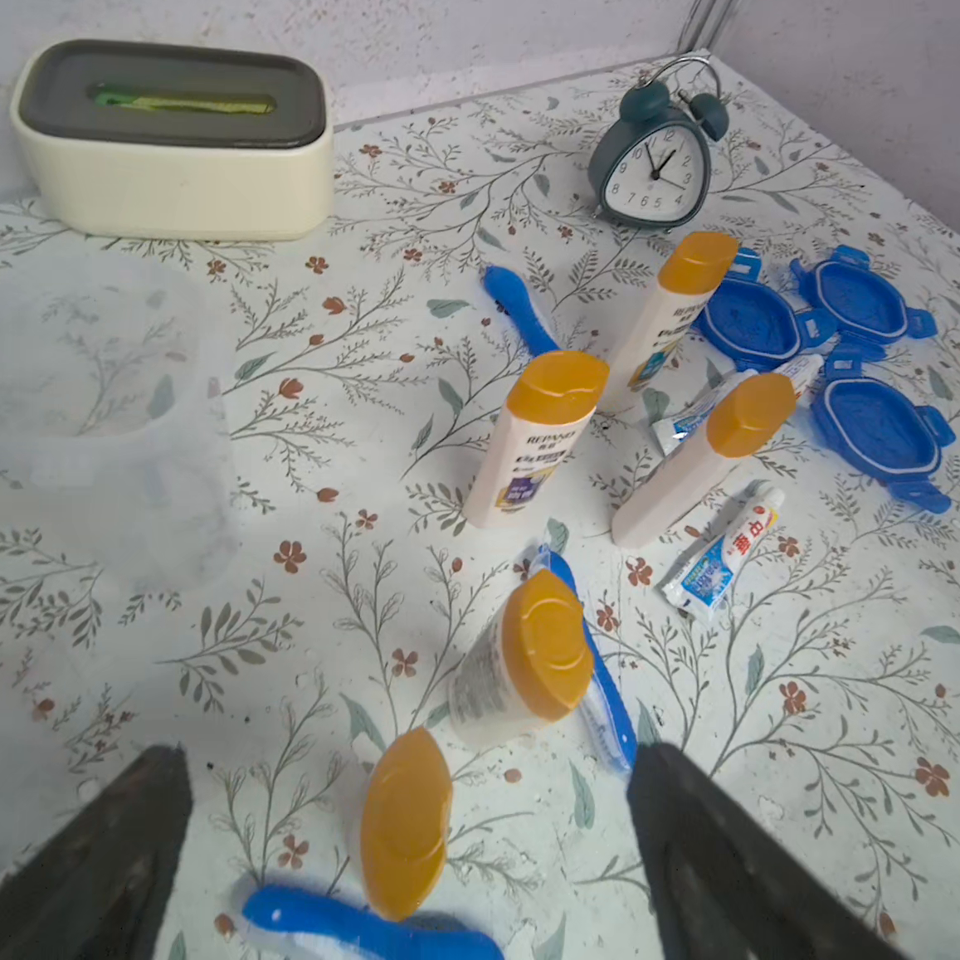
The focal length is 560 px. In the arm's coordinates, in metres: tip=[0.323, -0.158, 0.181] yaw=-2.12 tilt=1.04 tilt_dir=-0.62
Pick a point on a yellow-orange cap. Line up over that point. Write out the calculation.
Yellow-orange cap: at (549, 657)
Where the gripper would land: (378, 811)
Error right in the image ≈ 0.045 m
Error up in the image ≈ 0.035 m
Image right, in the arm's axes = (cos(yaw), sin(yaw)) = (cos(-2.12), sin(-2.12)) = (-0.522, -0.853)
Image up, in the arm's axes = (-sin(yaw), cos(yaw)) = (0.853, -0.522)
Move = error right * image right + error up * image up = 0.045 * (-0.522, -0.853) + 0.035 * (0.853, -0.522) = (0.006, -0.057) m
New position = tip + move = (0.323, -0.158) + (0.006, -0.057) = (0.329, -0.215) m
Distance to move = sqrt(0.006^2 + (-0.057)^2) = 0.057 m
Lined up before moving (within 0.02 m)? 0.057 >= 0.02, so no
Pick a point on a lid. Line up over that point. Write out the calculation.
Lid: at (555, 394)
Where the gripper would land: (378, 811)
Error right in the image ≈ 0.060 m
Error up in the image ≈ 0.133 m
Image right, in the arm's axes = (cos(yaw), sin(yaw)) = (cos(-2.12), sin(-2.12)) = (-0.522, -0.853)
Image up, in the arm's axes = (-sin(yaw), cos(yaw)) = (0.853, -0.522)
Move = error right * image right + error up * image up = 0.060 * (-0.522, -0.853) + 0.133 * (0.853, -0.522) = (0.082, -0.121) m
New position = tip + move = (0.323, -0.158) + (0.082, -0.121) = (0.405, -0.279) m
Distance to move = sqrt(0.082^2 + (-0.121)^2) = 0.146 m
Lined up before moving (within 0.02 m)? 0.146 >= 0.02, so no
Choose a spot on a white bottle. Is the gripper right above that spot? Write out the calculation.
White bottle: at (699, 263)
Where the gripper would land: (378, 811)
Error right in the image ≈ 0.146 m
Error up in the image ≈ 0.217 m
Image right, in the arm's axes = (cos(yaw), sin(yaw)) = (cos(-2.12), sin(-2.12)) = (-0.522, -0.853)
Image up, in the arm's axes = (-sin(yaw), cos(yaw)) = (0.853, -0.522)
Move = error right * image right + error up * image up = 0.146 * (-0.522, -0.853) + 0.217 * (0.853, -0.522) = (0.109, -0.238) m
New position = tip + move = (0.323, -0.158) + (0.109, -0.238) = (0.432, -0.396) m
Distance to move = sqrt(0.109^2 + (-0.238)^2) = 0.262 m
Lined up (within 0.02 m)? 0.262 >= 0.02, so no
